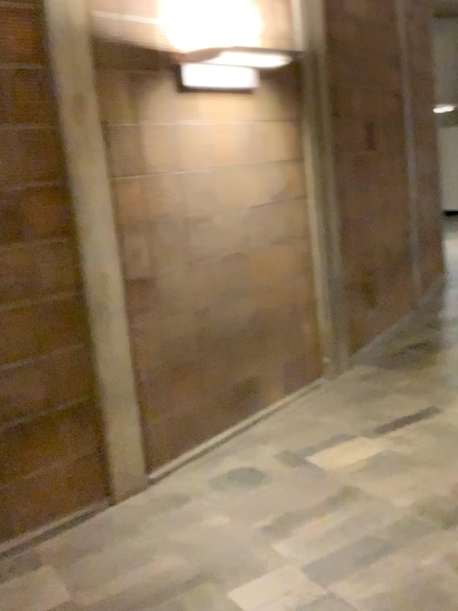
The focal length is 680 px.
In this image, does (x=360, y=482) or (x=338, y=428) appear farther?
(x=338, y=428)

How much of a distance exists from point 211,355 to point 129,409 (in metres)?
0.66

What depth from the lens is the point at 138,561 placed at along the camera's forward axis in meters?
2.85

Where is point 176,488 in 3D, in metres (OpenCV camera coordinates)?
(-0.26, 0.91, 3.45)

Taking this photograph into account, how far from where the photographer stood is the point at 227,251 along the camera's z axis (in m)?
3.96

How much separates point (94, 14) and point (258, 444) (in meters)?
2.39

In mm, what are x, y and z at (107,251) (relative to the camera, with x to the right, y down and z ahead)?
(-576, -256, 3232)

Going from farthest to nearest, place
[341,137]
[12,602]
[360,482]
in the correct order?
[341,137] → [360,482] → [12,602]

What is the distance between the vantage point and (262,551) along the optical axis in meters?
2.81

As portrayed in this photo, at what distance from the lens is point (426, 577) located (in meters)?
2.53

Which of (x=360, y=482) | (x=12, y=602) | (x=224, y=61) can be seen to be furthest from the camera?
(x=224, y=61)

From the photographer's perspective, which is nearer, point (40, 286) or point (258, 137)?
point (40, 286)

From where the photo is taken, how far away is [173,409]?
3.70 metres

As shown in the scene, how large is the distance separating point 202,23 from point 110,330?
177 cm

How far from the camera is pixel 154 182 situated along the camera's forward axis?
3.49 metres

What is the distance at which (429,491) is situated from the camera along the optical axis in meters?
3.12

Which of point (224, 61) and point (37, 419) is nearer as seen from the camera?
point (37, 419)

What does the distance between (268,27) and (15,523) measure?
3163 mm

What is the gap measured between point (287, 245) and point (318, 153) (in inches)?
28.7

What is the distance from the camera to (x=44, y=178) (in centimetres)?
301

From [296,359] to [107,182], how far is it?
75.8 inches

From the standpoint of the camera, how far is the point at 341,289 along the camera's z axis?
16.1 ft

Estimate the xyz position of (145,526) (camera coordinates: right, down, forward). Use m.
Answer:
(-0.37, 0.98, 3.11)
